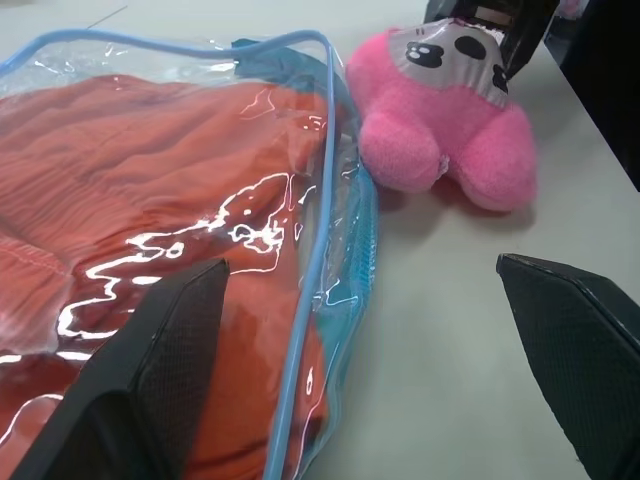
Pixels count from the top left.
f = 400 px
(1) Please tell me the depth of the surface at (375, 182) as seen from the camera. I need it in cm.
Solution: approx. 16.9cm
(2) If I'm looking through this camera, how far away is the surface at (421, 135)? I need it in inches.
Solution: approx. 6.2in
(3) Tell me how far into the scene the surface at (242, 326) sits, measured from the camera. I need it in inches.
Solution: approx. 4.1in
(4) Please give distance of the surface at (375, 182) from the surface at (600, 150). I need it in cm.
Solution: approx. 14.0cm
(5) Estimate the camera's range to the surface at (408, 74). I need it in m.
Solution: approx. 0.164m
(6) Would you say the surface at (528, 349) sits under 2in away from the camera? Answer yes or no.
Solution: no
